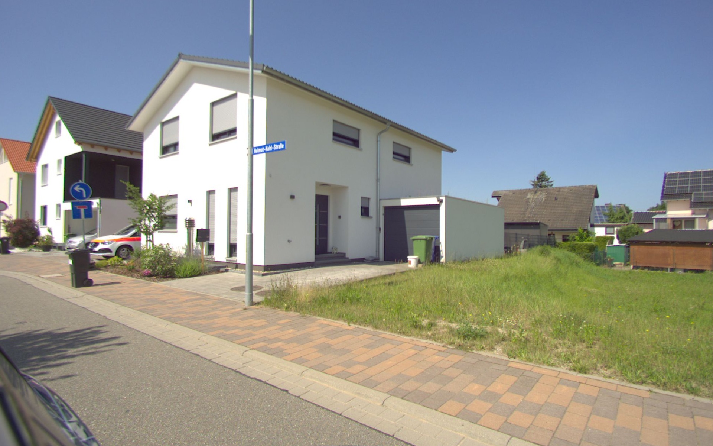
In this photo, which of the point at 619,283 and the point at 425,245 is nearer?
the point at 425,245

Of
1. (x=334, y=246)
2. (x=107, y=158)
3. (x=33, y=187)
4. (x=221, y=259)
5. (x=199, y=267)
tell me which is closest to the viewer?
(x=199, y=267)

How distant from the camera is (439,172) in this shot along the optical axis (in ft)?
65.5

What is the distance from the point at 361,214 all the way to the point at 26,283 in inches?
416

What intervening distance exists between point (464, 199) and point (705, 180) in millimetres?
42983

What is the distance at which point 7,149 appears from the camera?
3243cm

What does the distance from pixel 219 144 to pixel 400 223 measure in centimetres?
735

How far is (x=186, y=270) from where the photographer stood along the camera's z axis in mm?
10669

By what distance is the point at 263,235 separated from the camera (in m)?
10.9

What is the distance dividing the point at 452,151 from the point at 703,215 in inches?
1444

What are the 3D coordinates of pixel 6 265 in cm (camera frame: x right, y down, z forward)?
(-1384, 169, 1488)

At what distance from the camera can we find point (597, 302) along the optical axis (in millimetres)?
12989

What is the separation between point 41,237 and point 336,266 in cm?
2531

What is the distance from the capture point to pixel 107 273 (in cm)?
1210

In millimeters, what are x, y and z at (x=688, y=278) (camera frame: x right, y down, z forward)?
(19991, 3292, 21925)

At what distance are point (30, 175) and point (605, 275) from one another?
42619 millimetres

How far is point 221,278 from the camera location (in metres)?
10.3

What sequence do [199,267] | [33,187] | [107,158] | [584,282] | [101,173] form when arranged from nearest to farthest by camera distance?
[199,267] → [584,282] → [107,158] → [101,173] → [33,187]

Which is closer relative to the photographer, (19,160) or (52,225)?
(52,225)

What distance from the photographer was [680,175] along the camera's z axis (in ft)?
145

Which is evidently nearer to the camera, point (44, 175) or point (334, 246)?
point (334, 246)

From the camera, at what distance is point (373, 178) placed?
1524cm

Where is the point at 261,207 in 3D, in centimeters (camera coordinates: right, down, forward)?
(-266, -40, 1097)
